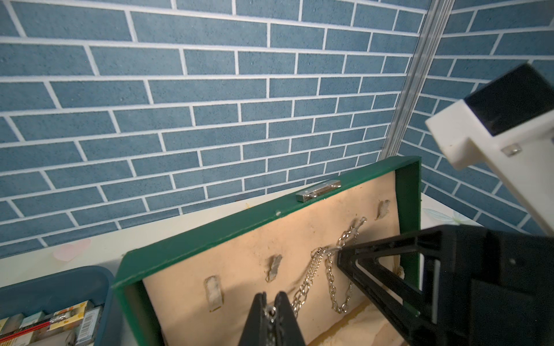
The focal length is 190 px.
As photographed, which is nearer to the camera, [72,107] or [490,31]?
[72,107]

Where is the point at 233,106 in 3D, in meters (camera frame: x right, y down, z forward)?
(-0.074, -0.147, 0.385)

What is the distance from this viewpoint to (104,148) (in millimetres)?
325

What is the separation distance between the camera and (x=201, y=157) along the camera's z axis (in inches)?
16.00

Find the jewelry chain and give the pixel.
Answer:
(312, 271)

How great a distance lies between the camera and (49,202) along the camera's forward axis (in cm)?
32.5

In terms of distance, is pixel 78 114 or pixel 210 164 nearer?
pixel 78 114

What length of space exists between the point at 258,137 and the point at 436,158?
0.479 m

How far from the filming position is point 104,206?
367mm

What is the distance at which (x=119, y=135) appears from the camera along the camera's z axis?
32.7 centimetres

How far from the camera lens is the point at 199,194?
44.5 centimetres

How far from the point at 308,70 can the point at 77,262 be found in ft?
1.803

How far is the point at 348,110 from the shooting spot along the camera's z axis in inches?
19.78

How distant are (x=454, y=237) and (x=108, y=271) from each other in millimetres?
338

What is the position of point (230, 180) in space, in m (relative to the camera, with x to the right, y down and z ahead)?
(-0.096, -0.010, 0.463)

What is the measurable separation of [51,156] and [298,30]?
460mm

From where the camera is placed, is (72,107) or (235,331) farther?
(72,107)

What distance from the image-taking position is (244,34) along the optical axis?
33.4cm
